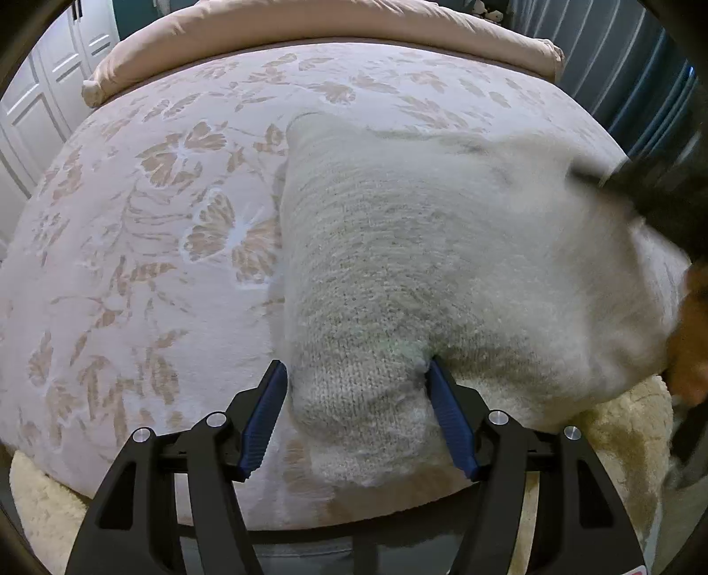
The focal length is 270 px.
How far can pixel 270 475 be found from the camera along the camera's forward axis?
0.434ft

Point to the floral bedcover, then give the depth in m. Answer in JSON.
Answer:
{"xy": [146, 229], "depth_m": 0.192}

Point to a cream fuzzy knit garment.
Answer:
[442, 248]

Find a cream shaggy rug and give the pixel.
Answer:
(620, 442)

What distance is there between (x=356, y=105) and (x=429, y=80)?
201 mm

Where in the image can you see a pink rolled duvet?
[310, 27]

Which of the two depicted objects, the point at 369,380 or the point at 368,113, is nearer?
the point at 369,380

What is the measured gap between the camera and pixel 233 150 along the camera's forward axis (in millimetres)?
241

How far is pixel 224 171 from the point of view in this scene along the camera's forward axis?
8.91 inches

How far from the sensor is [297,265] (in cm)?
12.7

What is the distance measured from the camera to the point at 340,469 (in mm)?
95

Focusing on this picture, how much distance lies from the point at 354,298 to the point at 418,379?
4.0cm

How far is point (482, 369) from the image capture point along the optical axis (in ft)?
0.361

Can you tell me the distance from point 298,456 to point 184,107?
0.503 metres

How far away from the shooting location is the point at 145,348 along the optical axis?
5.77 inches

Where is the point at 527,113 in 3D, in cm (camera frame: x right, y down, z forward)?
(34.9, -37.2, 37.8)

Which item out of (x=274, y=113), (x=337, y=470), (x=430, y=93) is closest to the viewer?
(x=337, y=470)

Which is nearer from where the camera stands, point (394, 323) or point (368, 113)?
point (394, 323)

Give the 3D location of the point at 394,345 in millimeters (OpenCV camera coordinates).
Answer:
(14, 18, 100)

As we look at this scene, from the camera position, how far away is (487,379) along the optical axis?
4.33 inches

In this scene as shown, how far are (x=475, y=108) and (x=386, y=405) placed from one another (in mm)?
462
